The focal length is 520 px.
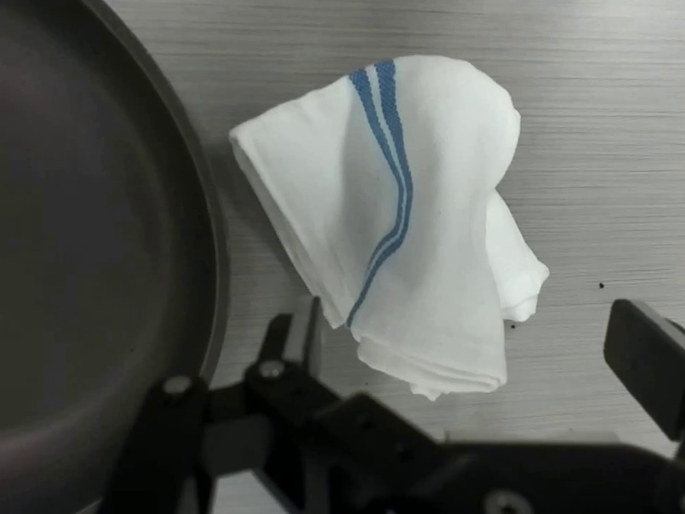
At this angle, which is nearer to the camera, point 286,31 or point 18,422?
point 286,31

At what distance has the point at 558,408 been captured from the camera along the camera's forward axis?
348 mm

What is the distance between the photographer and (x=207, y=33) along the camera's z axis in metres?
0.266

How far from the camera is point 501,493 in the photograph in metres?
0.072

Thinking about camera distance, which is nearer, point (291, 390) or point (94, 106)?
point (291, 390)

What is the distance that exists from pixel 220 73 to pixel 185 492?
23.3cm

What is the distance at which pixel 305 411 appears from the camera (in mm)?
101

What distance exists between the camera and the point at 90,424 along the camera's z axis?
0.301 m

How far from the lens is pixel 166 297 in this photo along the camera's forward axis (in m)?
0.296

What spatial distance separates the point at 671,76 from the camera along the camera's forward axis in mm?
292

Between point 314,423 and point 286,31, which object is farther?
point 286,31

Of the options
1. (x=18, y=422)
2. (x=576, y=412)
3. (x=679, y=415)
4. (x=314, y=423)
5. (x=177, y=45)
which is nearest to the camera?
(x=314, y=423)

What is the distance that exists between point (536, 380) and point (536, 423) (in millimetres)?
33

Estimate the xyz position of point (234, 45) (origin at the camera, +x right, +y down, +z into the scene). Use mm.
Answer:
(-55, -107, 268)

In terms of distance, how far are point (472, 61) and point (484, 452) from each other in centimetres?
23.9

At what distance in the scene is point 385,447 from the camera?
85 mm

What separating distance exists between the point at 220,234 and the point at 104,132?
77 mm

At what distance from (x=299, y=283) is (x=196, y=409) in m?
0.206

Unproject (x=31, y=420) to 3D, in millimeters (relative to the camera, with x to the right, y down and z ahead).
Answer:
(-176, 93, 304)

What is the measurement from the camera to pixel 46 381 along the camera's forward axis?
30.2 centimetres

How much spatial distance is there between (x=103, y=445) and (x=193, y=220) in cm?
13.5

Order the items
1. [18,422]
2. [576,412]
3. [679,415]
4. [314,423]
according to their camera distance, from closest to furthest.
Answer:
1. [314,423]
2. [679,415]
3. [18,422]
4. [576,412]

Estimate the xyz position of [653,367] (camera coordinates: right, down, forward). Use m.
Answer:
(0.081, 0.029, 0.133)
